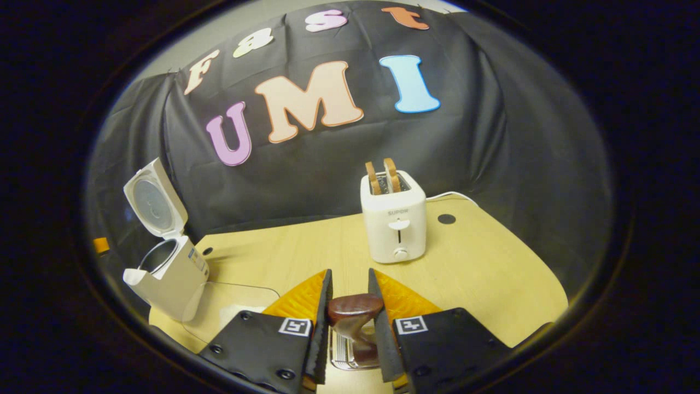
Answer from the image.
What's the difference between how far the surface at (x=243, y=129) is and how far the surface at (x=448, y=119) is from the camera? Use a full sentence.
The distance from the camera to the surface at (x=243, y=129) exceeds that to the surface at (x=448, y=119) by 3.1 in.
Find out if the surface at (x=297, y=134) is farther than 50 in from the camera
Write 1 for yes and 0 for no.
0
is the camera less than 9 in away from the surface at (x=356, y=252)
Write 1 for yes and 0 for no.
0
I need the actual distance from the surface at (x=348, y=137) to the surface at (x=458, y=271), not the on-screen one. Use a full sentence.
A string stretched from the surface at (x=348, y=137) to the surface at (x=458, y=271) would measure 22.3 in.
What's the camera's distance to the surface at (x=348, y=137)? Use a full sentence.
In camera coordinates, the surface at (x=348, y=137) has a depth of 23.2 in.
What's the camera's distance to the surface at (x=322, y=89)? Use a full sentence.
From where the picture was taken, the surface at (x=322, y=89) is about 20.5 in away.
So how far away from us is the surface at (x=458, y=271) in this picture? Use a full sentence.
The surface at (x=458, y=271) appears at a camera distance of 11.2 in.
